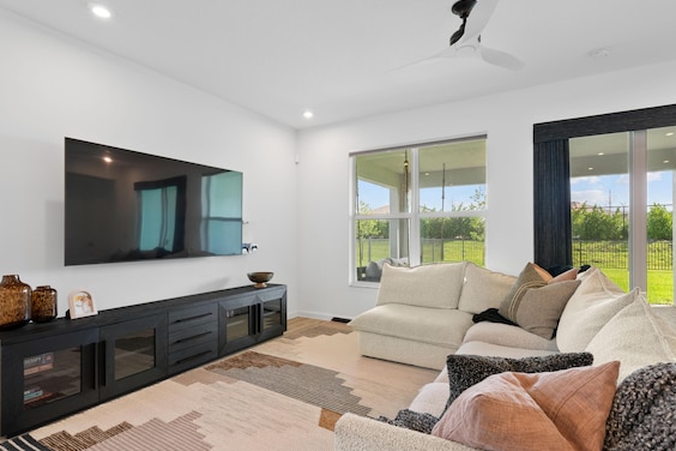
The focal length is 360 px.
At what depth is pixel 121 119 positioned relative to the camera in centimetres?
315

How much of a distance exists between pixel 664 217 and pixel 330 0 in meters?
3.44

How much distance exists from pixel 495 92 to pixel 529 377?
3.61 meters

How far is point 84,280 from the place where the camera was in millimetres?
2852

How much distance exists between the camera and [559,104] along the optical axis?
11.4 ft

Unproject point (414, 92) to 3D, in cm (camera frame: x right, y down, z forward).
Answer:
(82, -142, 381)

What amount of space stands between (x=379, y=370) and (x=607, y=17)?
3.11 m

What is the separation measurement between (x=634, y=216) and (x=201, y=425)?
3978mm

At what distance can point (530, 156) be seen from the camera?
3627mm

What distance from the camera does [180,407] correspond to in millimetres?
2426

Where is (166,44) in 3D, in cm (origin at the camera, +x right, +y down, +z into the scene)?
(-135, -142, 289)

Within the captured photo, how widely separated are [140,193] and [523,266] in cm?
366

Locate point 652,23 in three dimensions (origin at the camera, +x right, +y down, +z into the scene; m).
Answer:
(2.23, -1.43, 2.43)

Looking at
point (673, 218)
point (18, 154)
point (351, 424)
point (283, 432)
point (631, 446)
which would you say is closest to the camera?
point (631, 446)

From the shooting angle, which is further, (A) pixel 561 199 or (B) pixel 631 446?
(A) pixel 561 199

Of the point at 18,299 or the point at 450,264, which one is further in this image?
the point at 450,264

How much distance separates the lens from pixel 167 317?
2.91 meters

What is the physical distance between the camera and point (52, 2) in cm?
241

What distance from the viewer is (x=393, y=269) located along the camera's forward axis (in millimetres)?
3791

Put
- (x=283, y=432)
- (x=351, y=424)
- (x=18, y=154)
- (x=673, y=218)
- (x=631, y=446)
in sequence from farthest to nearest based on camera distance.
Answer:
(x=673, y=218) > (x=18, y=154) > (x=283, y=432) > (x=351, y=424) > (x=631, y=446)

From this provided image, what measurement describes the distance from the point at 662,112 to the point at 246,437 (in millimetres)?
4158

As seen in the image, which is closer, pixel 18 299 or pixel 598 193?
pixel 18 299

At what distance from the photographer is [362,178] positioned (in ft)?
16.0
